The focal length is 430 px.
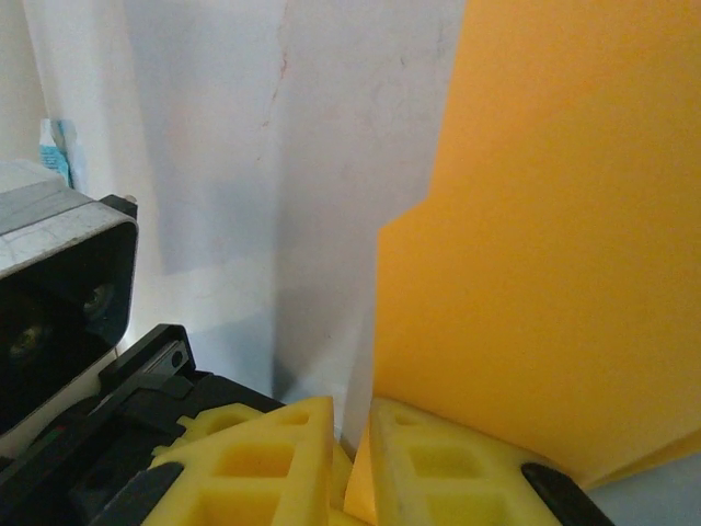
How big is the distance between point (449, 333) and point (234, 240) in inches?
4.26

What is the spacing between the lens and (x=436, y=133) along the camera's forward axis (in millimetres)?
80

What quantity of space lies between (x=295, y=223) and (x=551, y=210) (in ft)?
0.260

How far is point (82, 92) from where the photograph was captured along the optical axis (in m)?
0.335

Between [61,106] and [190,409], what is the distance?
0.437 metres

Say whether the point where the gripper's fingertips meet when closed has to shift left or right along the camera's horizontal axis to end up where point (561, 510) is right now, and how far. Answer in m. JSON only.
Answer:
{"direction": "right", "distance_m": 0.026}

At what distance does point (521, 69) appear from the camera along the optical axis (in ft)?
0.203

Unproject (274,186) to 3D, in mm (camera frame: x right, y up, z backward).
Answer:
(-23, 23, -132)

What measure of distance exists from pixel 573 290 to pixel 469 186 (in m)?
0.023

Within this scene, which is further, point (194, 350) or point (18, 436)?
point (194, 350)

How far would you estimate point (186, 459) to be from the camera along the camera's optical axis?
6.5 centimetres

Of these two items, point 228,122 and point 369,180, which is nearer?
point 369,180

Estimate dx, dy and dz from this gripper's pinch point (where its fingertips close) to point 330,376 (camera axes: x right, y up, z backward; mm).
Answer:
(-7, -1, -37)

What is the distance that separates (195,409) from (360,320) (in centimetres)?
5.8

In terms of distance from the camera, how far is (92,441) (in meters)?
0.114

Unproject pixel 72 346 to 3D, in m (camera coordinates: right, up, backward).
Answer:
(-0.073, -0.022, -0.113)

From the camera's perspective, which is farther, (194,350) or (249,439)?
(194,350)

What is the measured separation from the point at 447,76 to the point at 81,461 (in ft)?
0.415

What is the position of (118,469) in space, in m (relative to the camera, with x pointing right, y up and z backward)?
(-0.059, -0.053, -0.110)

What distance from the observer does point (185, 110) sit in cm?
17.5

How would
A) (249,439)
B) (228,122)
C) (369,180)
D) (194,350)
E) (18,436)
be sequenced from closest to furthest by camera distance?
(249,439) → (369,180) → (18,436) → (228,122) → (194,350)

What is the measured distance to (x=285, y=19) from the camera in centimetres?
11.0

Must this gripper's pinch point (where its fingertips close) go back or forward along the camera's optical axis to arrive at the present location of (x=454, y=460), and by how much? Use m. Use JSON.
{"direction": "back", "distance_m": 0.022}

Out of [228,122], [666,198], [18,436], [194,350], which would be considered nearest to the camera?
[666,198]

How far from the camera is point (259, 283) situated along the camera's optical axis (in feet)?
0.512

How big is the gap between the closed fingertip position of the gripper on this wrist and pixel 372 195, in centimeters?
4.9

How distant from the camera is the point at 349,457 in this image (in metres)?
0.131
